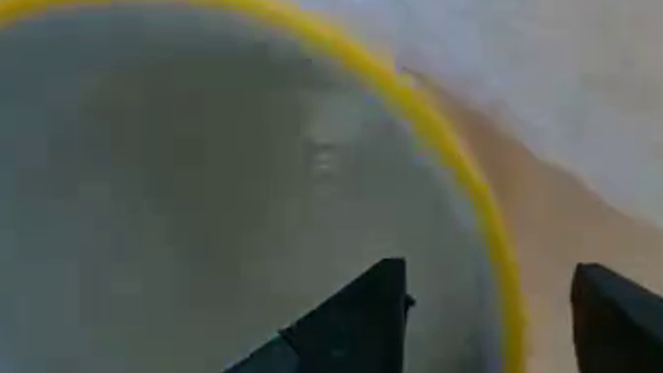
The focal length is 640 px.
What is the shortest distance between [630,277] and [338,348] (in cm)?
12.9

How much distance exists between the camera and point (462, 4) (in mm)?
173

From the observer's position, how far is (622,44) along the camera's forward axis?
16.6 cm

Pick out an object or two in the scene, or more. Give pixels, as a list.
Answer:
- mug (91,216)

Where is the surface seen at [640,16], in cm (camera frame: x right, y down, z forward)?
(8.4, -4.7, 16.4)

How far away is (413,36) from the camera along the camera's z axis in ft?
0.58

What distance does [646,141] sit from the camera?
16.8cm

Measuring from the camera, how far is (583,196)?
0.17 m

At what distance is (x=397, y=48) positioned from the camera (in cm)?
18.2

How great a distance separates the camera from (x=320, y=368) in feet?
0.23

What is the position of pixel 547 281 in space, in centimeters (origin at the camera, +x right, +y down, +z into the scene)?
(6.3, 2.8, 18.0)

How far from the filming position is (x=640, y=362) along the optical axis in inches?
2.89
